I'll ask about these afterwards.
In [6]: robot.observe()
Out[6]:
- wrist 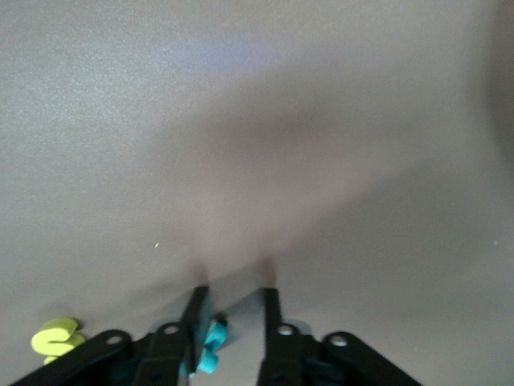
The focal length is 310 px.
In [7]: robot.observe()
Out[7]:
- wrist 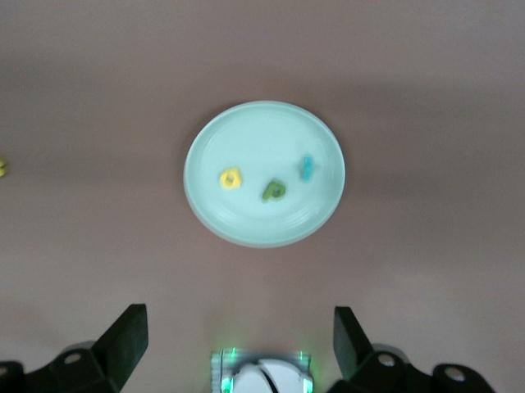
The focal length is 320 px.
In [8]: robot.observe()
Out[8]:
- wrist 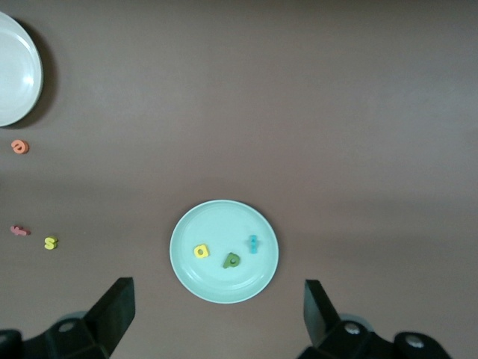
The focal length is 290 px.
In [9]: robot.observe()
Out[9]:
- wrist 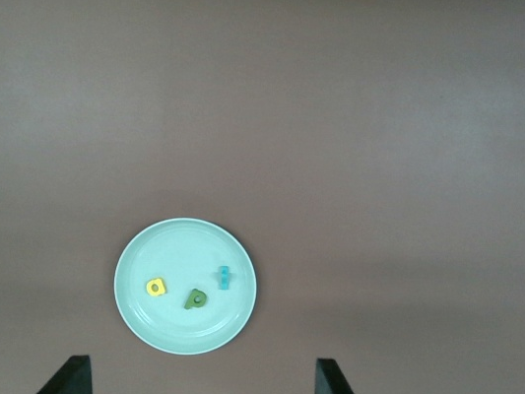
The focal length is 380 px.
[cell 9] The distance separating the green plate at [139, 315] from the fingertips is 0.417 meters.
